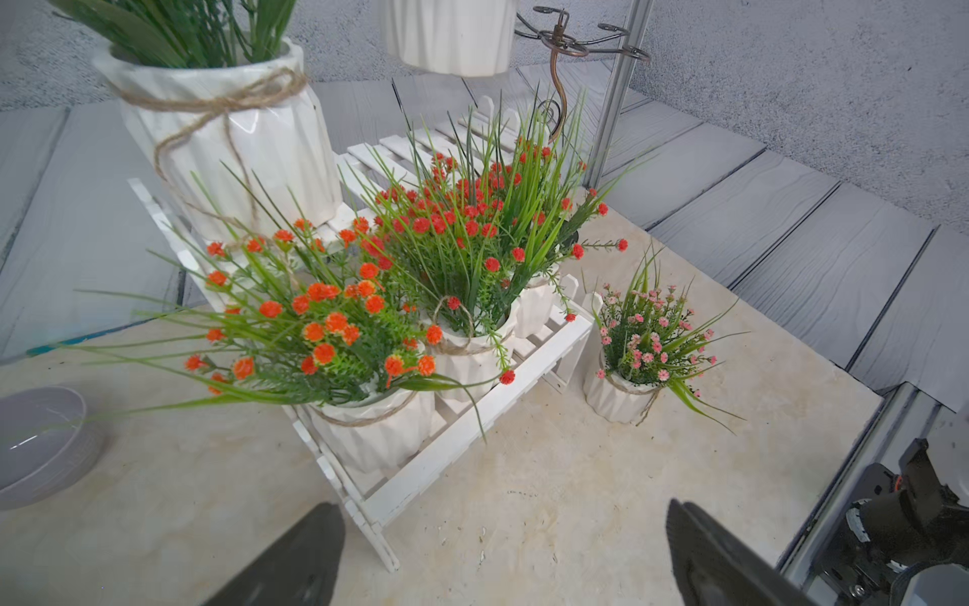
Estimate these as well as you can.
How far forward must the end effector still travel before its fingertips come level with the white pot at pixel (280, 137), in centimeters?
13.4 cm.

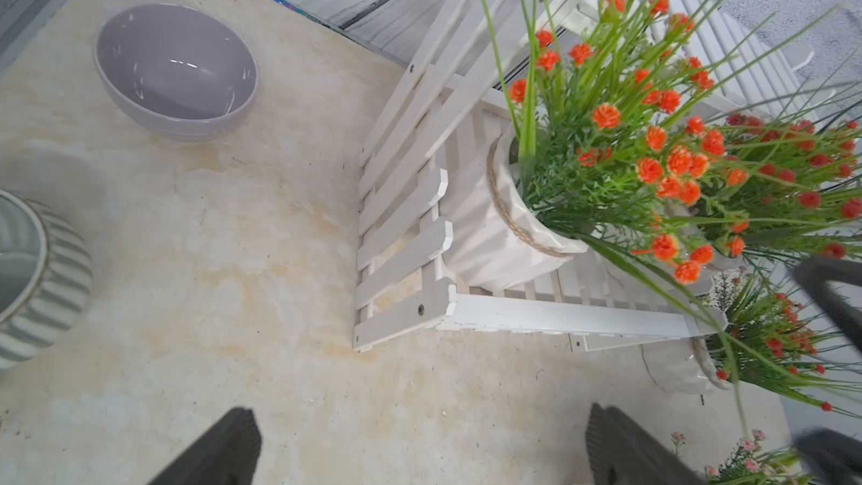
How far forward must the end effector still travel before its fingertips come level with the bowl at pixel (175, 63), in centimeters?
29.6 cm.

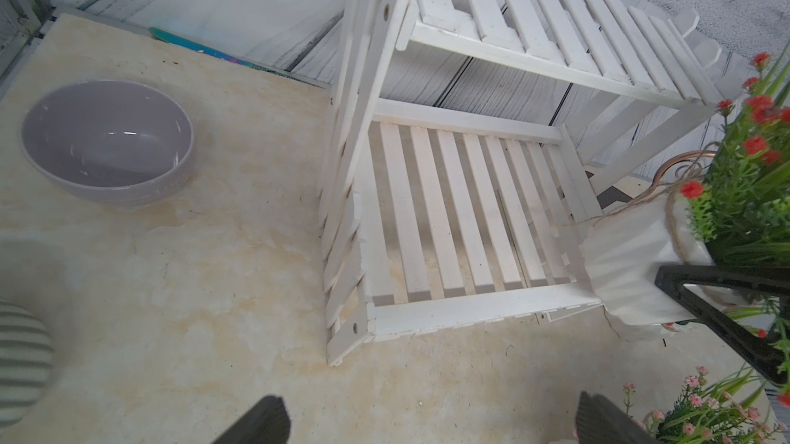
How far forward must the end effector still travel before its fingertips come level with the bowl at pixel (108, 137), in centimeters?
24.9 cm.

